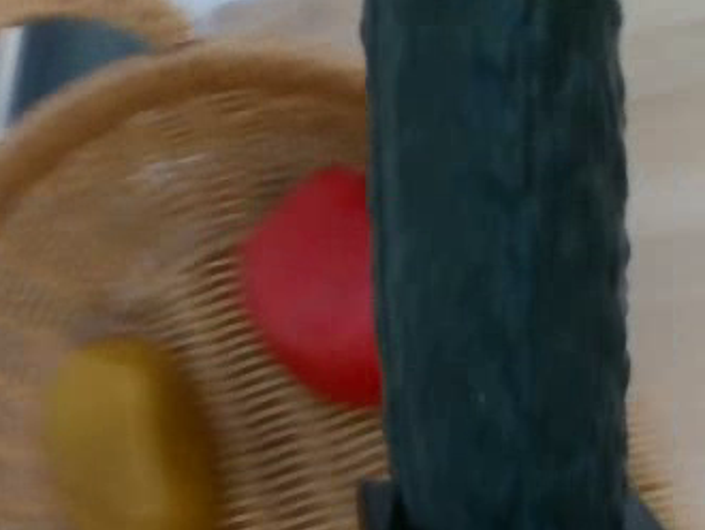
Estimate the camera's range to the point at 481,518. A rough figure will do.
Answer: It's roughly 15 cm from the lens.
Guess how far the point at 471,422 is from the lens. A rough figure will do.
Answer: Maybe 15 cm.
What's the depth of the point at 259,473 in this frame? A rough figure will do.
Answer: 45 cm from the camera.
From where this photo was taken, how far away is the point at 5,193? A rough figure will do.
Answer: The depth is 46 cm.
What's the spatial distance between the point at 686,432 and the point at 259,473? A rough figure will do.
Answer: Approximately 14 cm.
